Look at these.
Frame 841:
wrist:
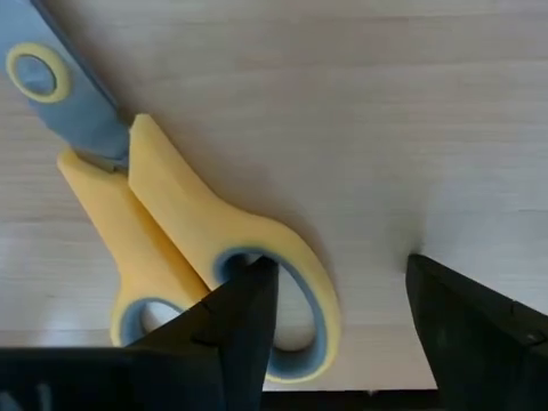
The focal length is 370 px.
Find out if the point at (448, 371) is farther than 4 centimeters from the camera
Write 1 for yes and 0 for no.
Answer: 1
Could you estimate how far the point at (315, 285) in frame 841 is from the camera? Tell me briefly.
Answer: Depth: 10.0 centimeters.
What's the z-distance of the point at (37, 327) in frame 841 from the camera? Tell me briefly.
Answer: Roughly 13.2 centimeters from the viewpoint.
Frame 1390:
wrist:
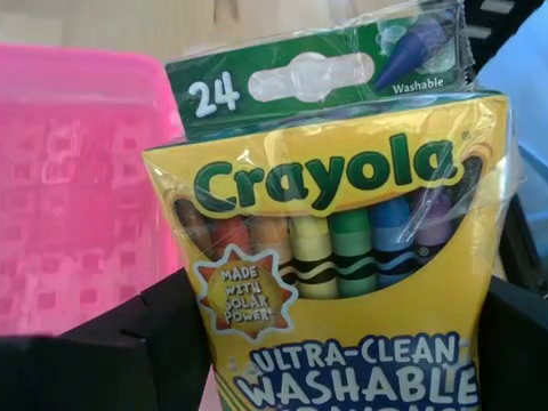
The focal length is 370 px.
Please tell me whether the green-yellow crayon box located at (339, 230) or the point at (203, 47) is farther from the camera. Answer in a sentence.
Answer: The point at (203, 47), it's more distant.
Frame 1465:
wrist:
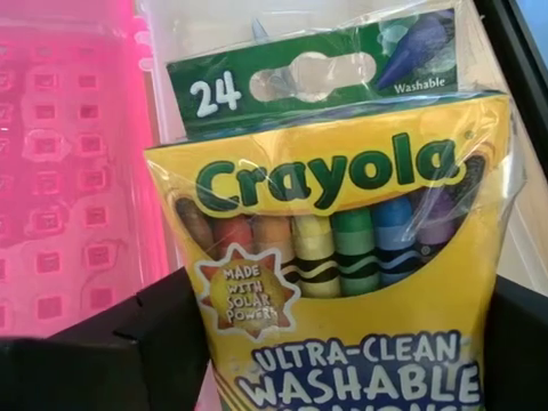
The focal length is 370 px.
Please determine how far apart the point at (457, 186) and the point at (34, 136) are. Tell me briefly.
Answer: Estimated: 17.7 centimeters.
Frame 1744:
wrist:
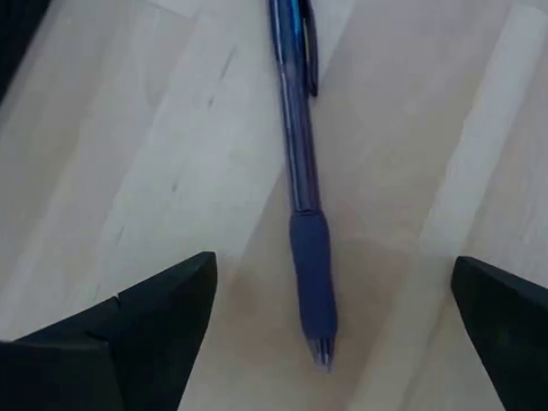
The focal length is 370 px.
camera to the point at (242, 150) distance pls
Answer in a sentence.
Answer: That's 11.6 centimeters.
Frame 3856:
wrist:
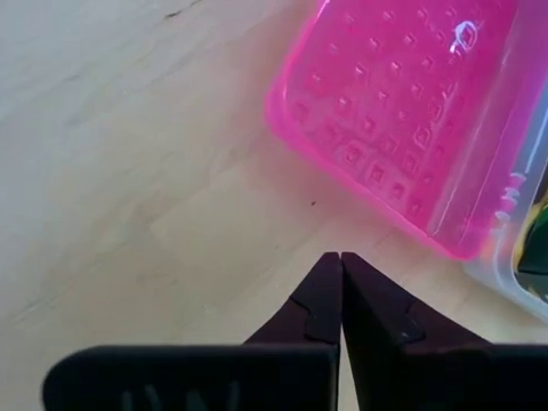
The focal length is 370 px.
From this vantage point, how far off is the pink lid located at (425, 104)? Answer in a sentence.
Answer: Its depth is about 19.6 centimeters.
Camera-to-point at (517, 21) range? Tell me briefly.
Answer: Approximately 21.1 centimeters.
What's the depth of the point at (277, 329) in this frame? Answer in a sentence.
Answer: Its depth is about 6.3 centimeters.
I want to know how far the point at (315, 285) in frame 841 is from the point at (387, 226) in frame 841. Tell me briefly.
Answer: Estimated: 2.5 centimeters.
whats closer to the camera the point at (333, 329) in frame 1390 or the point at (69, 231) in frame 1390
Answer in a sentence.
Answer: The point at (333, 329) in frame 1390 is nearer.
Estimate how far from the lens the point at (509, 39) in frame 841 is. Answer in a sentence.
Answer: The point at (509, 39) in frame 841 sits about 6.7 centimeters away.
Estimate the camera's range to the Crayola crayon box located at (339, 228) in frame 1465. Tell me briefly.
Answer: Looks like 7.0 centimeters.
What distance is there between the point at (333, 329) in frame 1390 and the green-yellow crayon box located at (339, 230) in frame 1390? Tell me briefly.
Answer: Roughly 2.1 centimeters in a straight line.
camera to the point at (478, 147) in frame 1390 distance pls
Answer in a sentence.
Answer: The camera is 6.6 centimeters from the point at (478, 147) in frame 1390.
